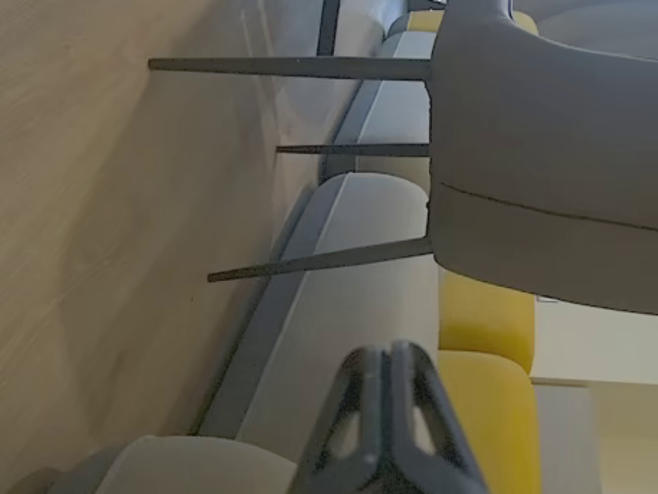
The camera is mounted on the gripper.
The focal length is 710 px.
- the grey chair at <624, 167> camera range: 36.7 inches
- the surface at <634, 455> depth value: 104.5 inches
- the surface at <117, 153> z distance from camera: 38.4 inches
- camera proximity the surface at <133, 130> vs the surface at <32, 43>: The surface at <32, 43>
